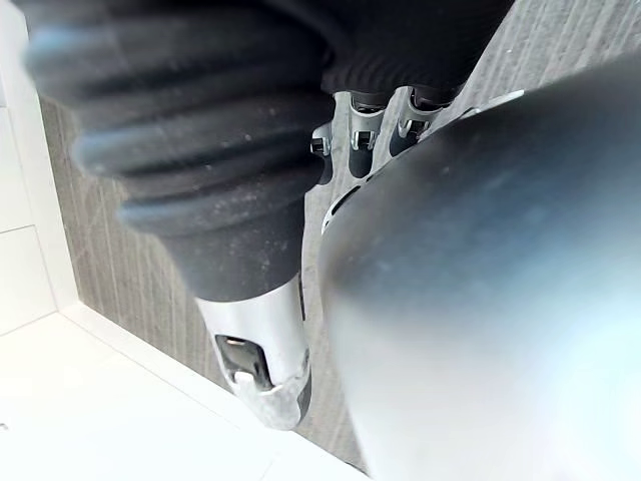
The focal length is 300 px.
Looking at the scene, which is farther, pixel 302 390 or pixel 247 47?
pixel 302 390

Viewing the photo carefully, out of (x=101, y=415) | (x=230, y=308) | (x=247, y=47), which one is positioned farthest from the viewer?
(x=101, y=415)

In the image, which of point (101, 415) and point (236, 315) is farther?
point (101, 415)

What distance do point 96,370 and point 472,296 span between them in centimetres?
138.6

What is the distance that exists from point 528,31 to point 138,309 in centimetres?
135.8

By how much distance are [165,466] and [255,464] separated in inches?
10.26

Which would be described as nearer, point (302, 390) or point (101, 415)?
point (302, 390)

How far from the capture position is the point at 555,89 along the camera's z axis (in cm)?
5.6

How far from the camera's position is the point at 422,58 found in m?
0.07

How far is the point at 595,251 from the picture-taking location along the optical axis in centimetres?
4.2

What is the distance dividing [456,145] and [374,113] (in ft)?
0.38

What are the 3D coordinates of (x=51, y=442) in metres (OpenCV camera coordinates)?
(-0.755, 0.549, 0.864)

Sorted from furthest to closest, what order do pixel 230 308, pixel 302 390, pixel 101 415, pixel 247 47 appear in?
pixel 101 415, pixel 302 390, pixel 230 308, pixel 247 47

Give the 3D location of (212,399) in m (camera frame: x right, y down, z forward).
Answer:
(-0.360, 0.531, 1.100)

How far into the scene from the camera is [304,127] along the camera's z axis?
0.05m

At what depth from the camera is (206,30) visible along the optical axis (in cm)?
4.0

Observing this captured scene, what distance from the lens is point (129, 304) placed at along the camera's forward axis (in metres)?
1.20

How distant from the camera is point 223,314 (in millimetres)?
63

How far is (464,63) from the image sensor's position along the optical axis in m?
0.08

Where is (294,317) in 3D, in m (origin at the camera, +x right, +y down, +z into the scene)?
(-0.004, 0.015, 0.069)

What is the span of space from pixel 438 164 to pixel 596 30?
60.6cm

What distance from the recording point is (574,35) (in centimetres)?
43.6

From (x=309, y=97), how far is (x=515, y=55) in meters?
0.60
